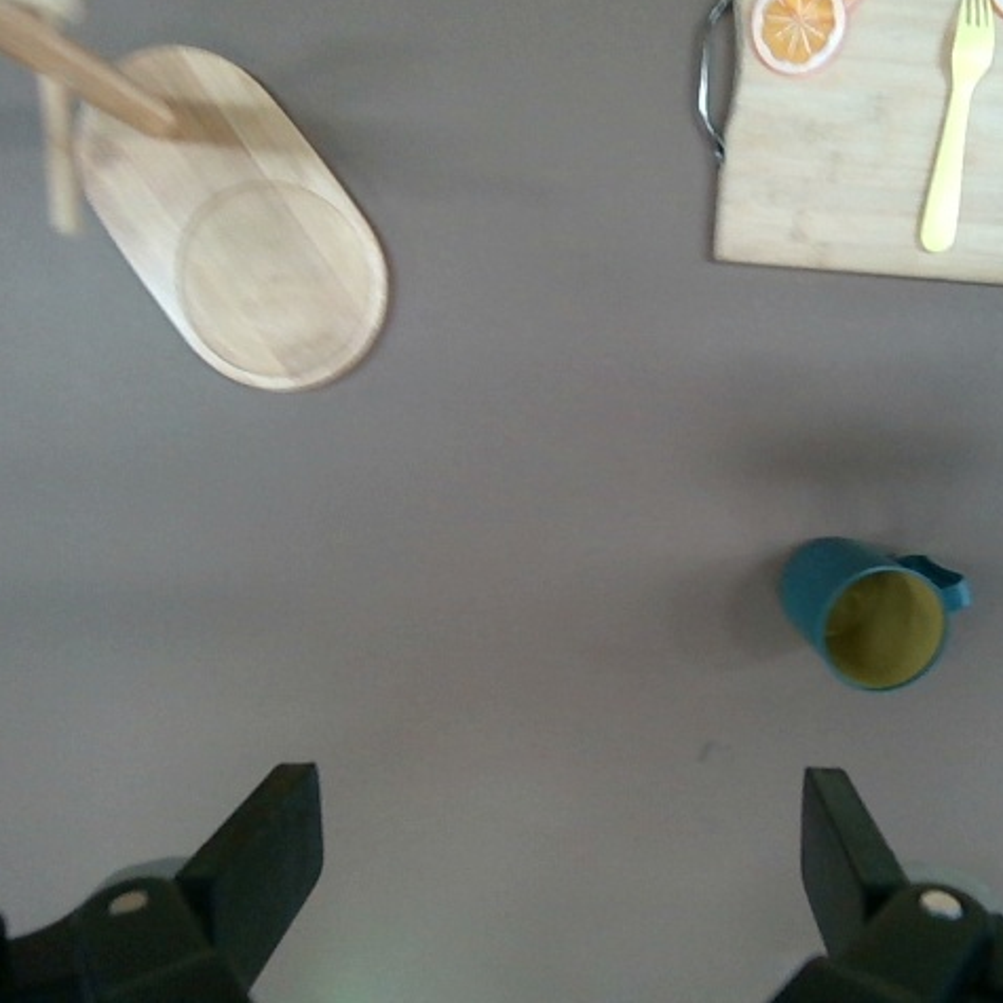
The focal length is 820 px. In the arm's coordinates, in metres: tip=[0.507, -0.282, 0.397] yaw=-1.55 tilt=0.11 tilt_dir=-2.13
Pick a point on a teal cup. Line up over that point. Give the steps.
Teal cup: at (871, 607)
Going straight down, the gripper lands at: (545, 509)
Gap right in the picture: about 0.225 m
Gap up in the picture: about -0.072 m
Picture right, in the arm's axes = (cos(yaw), sin(yaw)) = (cos(-1.55), sin(-1.55)) = (0.021, -1.000)
Picture up, in the arm's axes = (-sin(yaw), cos(yaw)) = (1.000, 0.021)
Move = gap right * picture right + gap up * picture up = 0.225 * (0.021, -1.000) + (-0.072) * (1.000, 0.021) = (-0.067, -0.227) m
Target = tip + move = (0.507, -0.282) + (-0.067, -0.227) = (0.440, -0.509) m
Distance to move = sqrt((-0.067)^2 + (-0.227)^2) = 0.237 m
Lined up to begin with (within 0.02 m)? 0.237 >= 0.02, so no
